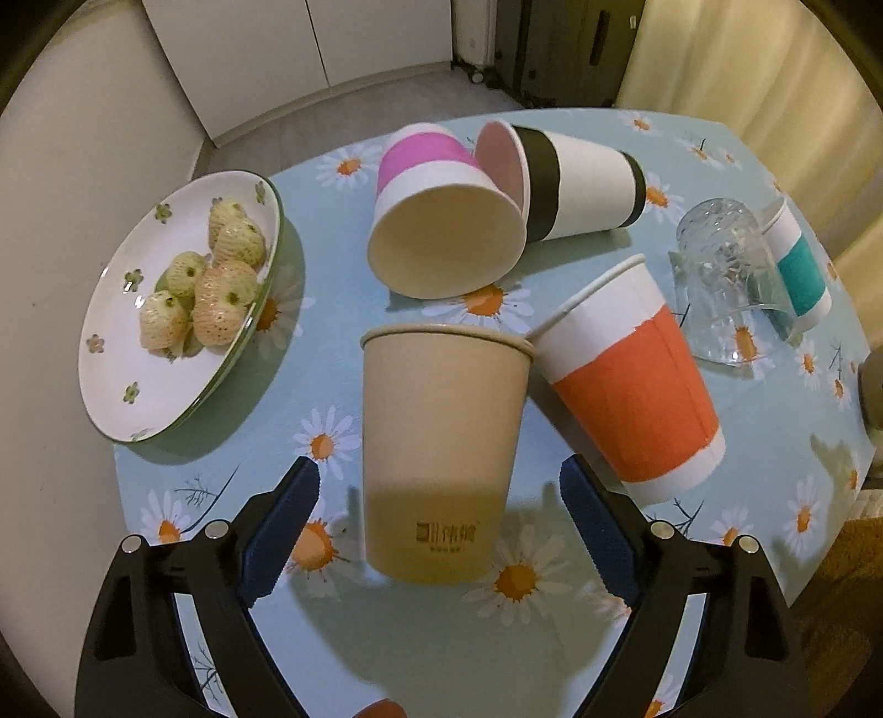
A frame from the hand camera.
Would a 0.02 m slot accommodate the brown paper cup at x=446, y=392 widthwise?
no
